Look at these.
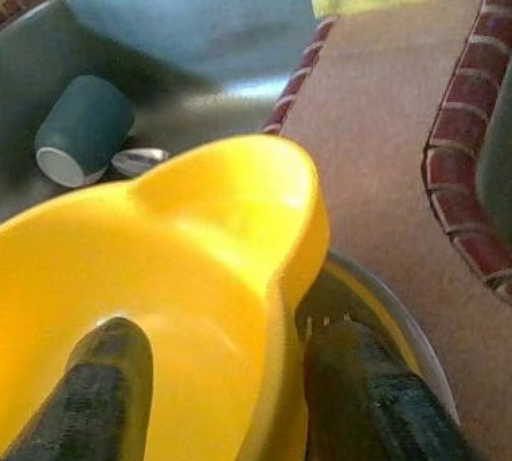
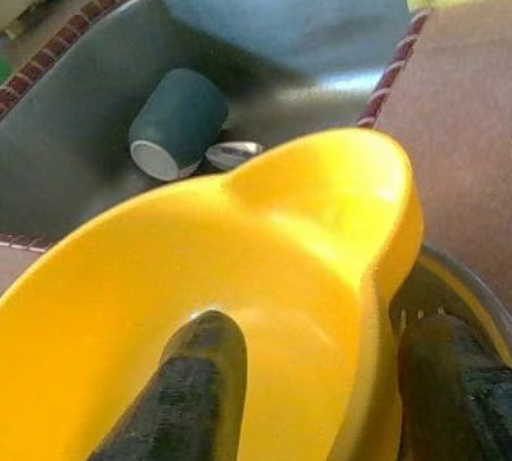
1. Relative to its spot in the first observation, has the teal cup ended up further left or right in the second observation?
right
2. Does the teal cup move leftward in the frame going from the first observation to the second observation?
no
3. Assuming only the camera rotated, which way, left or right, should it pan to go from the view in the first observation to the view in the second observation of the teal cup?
left
